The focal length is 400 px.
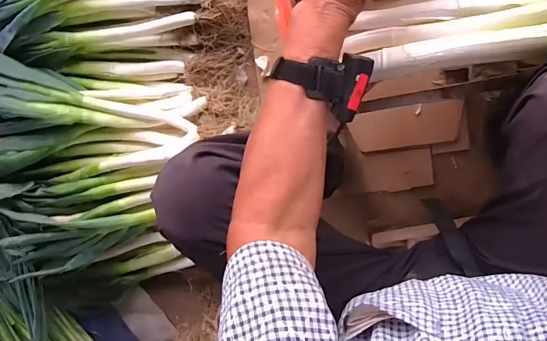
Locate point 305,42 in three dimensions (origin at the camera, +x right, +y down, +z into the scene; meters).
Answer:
(0.027, -0.118, 0.354)

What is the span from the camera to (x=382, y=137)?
30.95 inches

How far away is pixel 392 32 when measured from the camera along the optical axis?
0.408 meters

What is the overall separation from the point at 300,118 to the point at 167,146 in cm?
54.4

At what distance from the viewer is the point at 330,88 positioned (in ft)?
1.283

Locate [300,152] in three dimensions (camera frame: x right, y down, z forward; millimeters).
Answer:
(24, -16, 350)

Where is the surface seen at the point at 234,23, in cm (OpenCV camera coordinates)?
(-8.9, -29.2, 76.5)

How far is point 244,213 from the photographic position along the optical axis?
1.161 feet

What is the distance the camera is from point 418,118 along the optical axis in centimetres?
75.5

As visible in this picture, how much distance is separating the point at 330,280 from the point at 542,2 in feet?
1.385

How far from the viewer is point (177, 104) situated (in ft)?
2.646

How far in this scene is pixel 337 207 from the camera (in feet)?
2.836

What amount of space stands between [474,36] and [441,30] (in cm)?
3.7

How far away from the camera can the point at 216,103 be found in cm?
79.7

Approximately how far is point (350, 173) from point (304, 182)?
0.496 m

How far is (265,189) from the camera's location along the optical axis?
0.347 m
